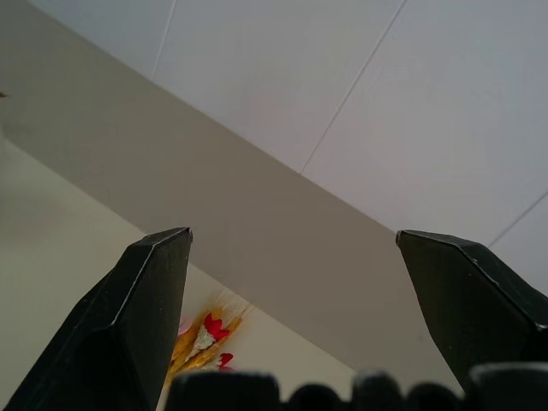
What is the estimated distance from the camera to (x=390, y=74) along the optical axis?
0.59 m

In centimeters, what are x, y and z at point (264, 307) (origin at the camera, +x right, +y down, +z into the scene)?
(-0.7, 12.3, 39.9)

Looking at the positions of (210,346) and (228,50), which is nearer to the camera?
(210,346)

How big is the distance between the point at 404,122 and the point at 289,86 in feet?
0.73

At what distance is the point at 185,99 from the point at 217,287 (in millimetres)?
482

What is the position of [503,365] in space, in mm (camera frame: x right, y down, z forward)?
(44, 30, 62)

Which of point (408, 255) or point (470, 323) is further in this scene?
point (408, 255)

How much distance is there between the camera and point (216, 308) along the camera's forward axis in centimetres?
36.2

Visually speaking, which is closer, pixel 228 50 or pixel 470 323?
pixel 470 323

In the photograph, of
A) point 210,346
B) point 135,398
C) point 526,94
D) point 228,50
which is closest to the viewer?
point 135,398

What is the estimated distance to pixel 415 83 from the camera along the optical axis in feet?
1.92

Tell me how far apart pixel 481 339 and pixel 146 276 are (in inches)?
2.71

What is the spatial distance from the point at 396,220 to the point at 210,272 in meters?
0.45

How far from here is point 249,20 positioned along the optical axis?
0.62 m

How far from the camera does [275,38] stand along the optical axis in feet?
2.04

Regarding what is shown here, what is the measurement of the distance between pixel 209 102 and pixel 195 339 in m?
0.52

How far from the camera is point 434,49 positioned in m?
0.56

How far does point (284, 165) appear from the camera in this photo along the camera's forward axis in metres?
0.73

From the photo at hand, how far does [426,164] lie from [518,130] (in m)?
0.15

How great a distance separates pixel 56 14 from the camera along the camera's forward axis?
739 mm

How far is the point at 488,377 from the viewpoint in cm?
4.8

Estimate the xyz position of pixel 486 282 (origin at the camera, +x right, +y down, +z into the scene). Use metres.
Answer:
(0.042, 0.015, 0.066)

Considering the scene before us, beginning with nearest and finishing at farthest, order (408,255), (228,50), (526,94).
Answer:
(408,255) < (526,94) < (228,50)
